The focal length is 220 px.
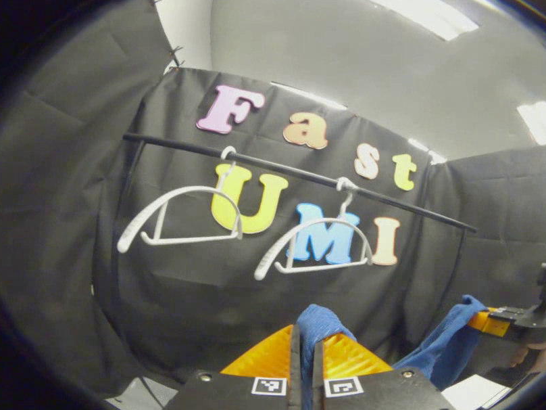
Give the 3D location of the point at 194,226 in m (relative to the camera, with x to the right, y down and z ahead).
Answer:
(-0.337, 0.102, 0.873)

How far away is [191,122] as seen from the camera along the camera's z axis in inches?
38.36

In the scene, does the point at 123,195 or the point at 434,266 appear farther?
the point at 434,266

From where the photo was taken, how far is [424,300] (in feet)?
2.677

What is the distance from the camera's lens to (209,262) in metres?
0.812

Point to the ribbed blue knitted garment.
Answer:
(318, 322)

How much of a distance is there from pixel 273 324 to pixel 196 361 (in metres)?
0.475

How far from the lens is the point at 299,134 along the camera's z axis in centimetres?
108.2

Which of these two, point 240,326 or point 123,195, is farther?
point 240,326

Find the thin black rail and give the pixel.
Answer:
(290, 169)

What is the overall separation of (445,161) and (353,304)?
3.952 ft

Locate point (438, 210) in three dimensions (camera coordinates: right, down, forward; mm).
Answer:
(945, 23, 982)

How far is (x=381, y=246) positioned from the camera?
3.146 ft

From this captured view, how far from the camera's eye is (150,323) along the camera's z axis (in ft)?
2.394

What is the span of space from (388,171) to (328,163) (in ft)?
1.239

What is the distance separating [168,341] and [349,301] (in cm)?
90.3

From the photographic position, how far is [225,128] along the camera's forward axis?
1.014 metres

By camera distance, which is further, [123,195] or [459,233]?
[459,233]

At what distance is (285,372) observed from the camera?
74mm
